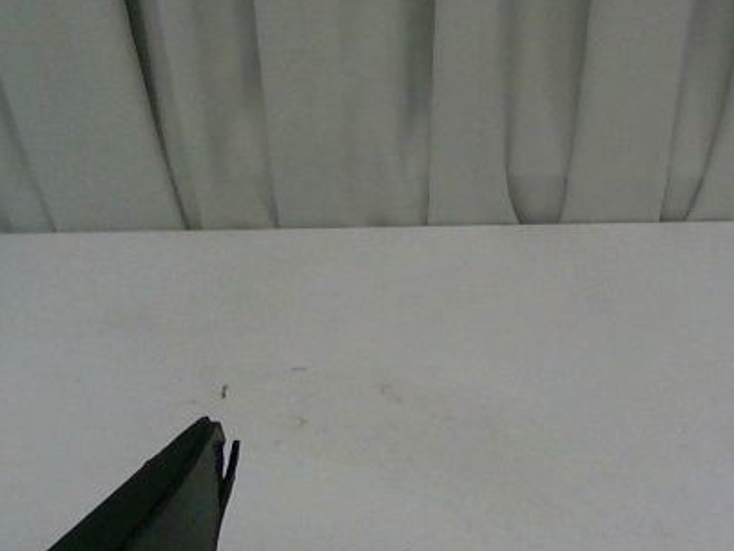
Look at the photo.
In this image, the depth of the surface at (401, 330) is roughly 54.7cm.
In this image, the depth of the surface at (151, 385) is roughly 52.0cm.
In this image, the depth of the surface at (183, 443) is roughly 9.5cm.
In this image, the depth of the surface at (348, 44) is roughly 54.2cm.
